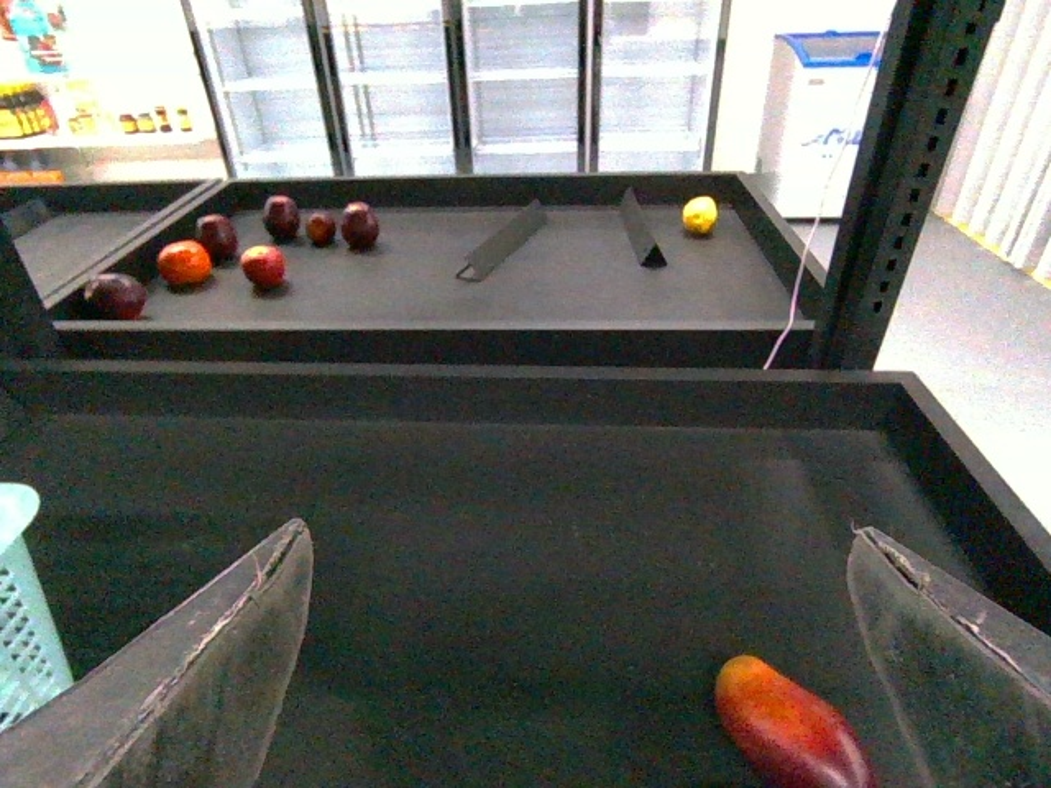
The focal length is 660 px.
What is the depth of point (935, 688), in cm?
8.1
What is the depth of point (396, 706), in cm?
50.7
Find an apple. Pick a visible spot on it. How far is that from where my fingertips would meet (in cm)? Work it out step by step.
Where the fingertips would meet: at (577, 548), depth ≈ 10.0 cm
Apple: at (260, 261), depth ≈ 115.3 cm
Forward = object depth - fingertip depth = 115.3 - 10.0 = 105.3 cm
Right of the fingertips ≈ -47.8 cm
Down from the fingertips ≈ -27.0 cm
Total distance = √(forward² + right² + down²) = √(105.3² + (-47.8)² + (-27.0)²) = 118.8 cm
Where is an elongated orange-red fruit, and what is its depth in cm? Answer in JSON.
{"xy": [800, 746], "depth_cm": 42.8}
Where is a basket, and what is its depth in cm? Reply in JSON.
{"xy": [35, 668], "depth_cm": 42.0}
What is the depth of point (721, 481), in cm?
71.9
